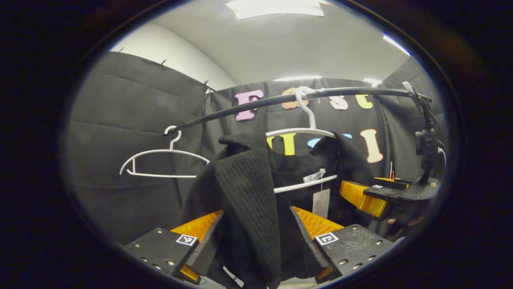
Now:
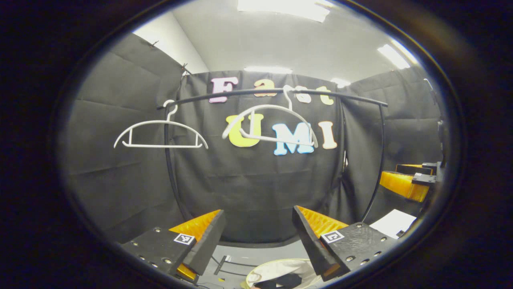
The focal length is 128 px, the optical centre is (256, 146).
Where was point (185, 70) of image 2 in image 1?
[208, 88]
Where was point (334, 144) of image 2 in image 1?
[380, 156]
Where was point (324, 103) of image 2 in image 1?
[363, 108]
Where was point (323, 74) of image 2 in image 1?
[352, 74]
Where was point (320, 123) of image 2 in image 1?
[362, 133]
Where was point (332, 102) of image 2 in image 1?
[370, 105]
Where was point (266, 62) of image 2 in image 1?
[293, 71]
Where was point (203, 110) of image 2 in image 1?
[230, 130]
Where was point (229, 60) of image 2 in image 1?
[255, 74]
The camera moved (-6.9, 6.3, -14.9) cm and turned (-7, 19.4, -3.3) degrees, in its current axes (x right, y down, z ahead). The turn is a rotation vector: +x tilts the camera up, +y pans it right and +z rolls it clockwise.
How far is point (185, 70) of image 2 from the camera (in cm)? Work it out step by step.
Same point in image 1: (208, 88)
Lens distortion: too large to triangulate
Estimated depth: about 113.2 cm
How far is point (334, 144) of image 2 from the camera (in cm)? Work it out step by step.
Same point in image 1: (380, 156)
Lens distortion: too large to triangulate
Estimated depth: about 106.7 cm
